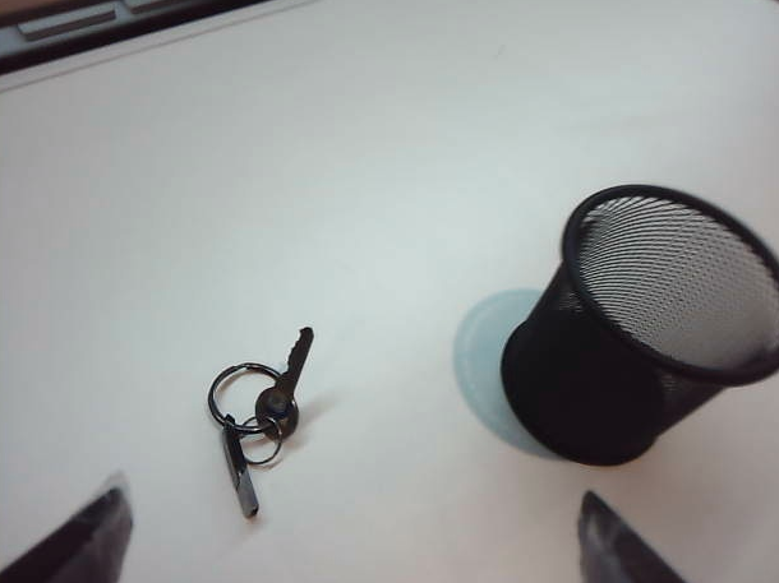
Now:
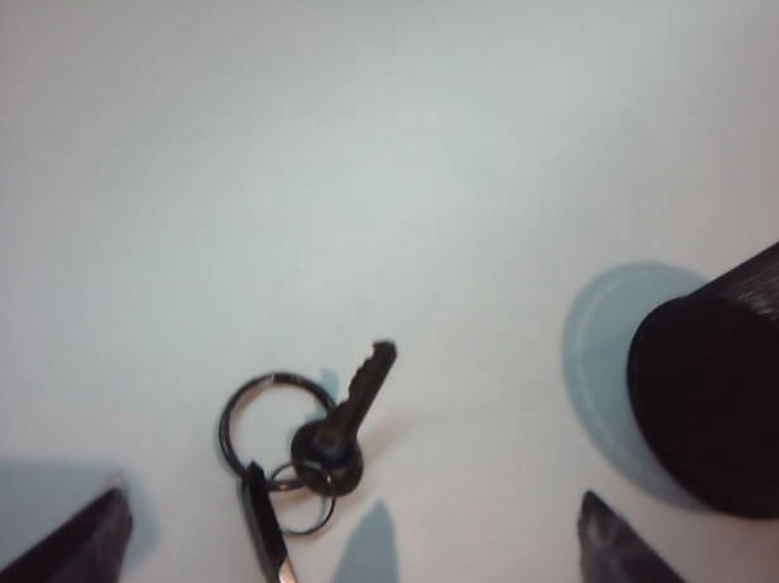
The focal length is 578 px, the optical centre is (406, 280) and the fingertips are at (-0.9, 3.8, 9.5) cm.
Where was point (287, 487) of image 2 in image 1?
[250, 430]
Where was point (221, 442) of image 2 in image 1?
[209, 402]
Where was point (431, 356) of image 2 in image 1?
[355, 352]
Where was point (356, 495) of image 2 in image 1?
[298, 441]
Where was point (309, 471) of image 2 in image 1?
[266, 421]
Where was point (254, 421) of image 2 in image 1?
[233, 395]
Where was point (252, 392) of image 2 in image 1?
[231, 377]
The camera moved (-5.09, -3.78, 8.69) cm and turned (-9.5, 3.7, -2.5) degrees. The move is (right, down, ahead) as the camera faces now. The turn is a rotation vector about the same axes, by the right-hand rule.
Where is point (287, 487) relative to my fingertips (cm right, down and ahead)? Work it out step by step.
Same point in image 1: (250, 430)
Lens distortion: small
Corrected for the turn = (250, 430) rotated by (9.5, -3.7, 2.5) degrees = (210, 325)
Parallax in y = 325 - 487 = -162 px
Pixels from centre = 325 - 280 = 45 px
Depth = (focal length · move down - pixels from centre · move ahead) / parallax = (578 · (-3.78) - 45 · 8.69) / (-162) = (-2184.84 - 391.05) / (-162) = -2575.89 / (-162) = 15.9 cm
Right of the camera = (x - centre x) · depth / focal length = (287 - 406) · 15.9 / 578 = -3.3 cm
Down from the camera = (y - centre y) · depth / focal length = (487 - 280) · 15.9 / 578 = 5.7 cm
From the fingertips = (right, down, depth) - fingertips = (-3.3, 5.7, 15.9) - (-0.9, 3.8, 9.5) = (-2.4, 1.9, 6.4) cm
Would the fingertips close on that exact spot? no
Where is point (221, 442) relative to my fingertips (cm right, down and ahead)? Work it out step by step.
Same point in image 1: (209, 402)
Lens distortion: small
Corrected for the turn = (209, 402) rotated by (9.5, -3.7, 2.5) degrees = (168, 297)
Parallax in y = 297 - 442 = -145 px
Pixels from centre = 297 - 280 = 17 px
Depth = (focal length · move down - pixels from centre · move ahead) / parallax = (578 · (-3.78) - 17 · 8.69) / (-145) = (-2184.84 - 147.73) / (-145) = -2332.57 / (-145) = 16.1 cm
Right of the camera = (x - centre x) · depth / focal length = (221 - 406) · 16.1 / 578 = -5.2 cm
Down from the camera = (y - centre y) · depth / focal length = (442 - 280) · 16.1 / 578 = 4.5 cm
From the fingertips = (right, down, depth) - fingertips = (-5.2, 4.5, 16.1) - (-0.9, 3.8, 9.5) = (-4.3, 0.7, 6.6) cm
Would the fingertips close on that exact spot? no
